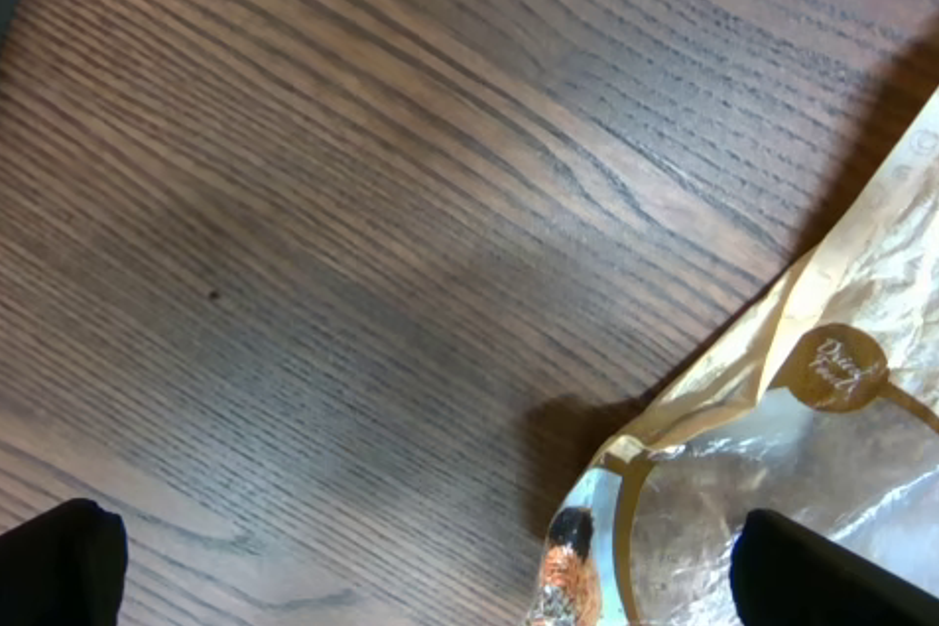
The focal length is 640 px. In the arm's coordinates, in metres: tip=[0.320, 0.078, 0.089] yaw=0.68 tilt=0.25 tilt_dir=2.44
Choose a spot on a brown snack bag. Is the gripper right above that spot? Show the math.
Brown snack bag: pixel (849, 418)
Going straight down, the gripper lands at: (435, 355)
Error right in the picture ≈ 0.105 m
Error up in the picture ≈ -0.005 m
Picture right, in the arm's axes = (cos(yaw), sin(yaw)) = (cos(0.68), sin(0.68)) = (0.778, 0.629)
Picture up, in the arm's axes = (-sin(yaw), cos(yaw)) = (-0.629, 0.778)
Move = error right × picture right + error up × picture up = 0.105 × (0.778, 0.629) + (-0.005) × (-0.629, 0.778) = (0.085, 0.062) m
New position = tip + move = (0.320, 0.078) + (0.085, 0.062) = (0.405, 0.140) m
Length of the move = √(0.085² + 0.062²) = 0.105 m
Lined up (within 0.02 m)? 0.105 ≥ 0.02, so no
